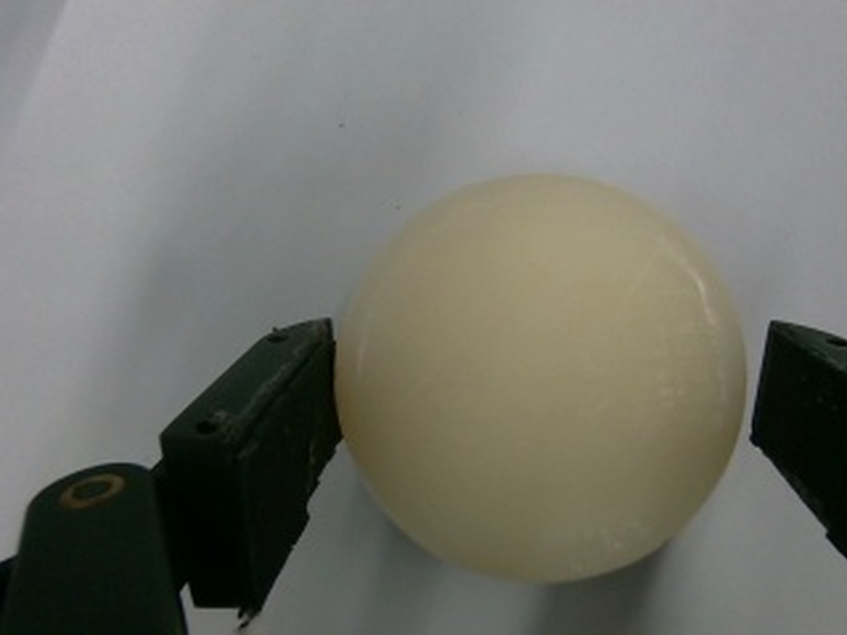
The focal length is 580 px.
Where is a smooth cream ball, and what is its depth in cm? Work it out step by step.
Location: (541, 371)
Edges: (337, 378), (742, 378)
Span in pixels = 742 - 337 = 405 px
Real span ~ 6.3 cm
Distance = focal length * real span / span in pixels = 580 * 6.3 / 405 = 9.0 cm
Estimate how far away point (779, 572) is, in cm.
12.2
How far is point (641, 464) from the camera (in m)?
0.090
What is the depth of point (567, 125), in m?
0.125
